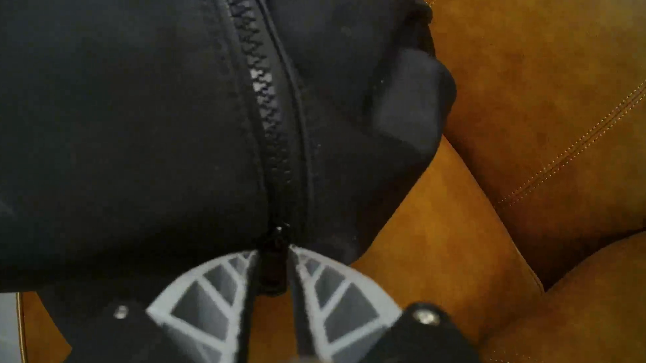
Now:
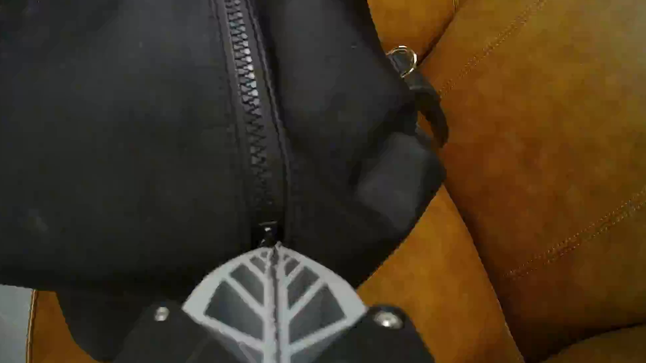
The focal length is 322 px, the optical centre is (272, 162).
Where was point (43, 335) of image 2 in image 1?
[36, 344]
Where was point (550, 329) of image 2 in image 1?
[562, 244]
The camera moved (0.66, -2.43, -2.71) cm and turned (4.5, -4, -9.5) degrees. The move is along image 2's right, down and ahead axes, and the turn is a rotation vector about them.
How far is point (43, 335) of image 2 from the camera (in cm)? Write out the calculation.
Match in image 1: (36, 344)
Lens distortion: too large to triangulate
Depth ≈ 27.7 cm
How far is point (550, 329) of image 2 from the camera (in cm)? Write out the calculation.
Match in image 1: (562, 244)
Lens distortion: too large to triangulate
Depth ≈ 32.5 cm
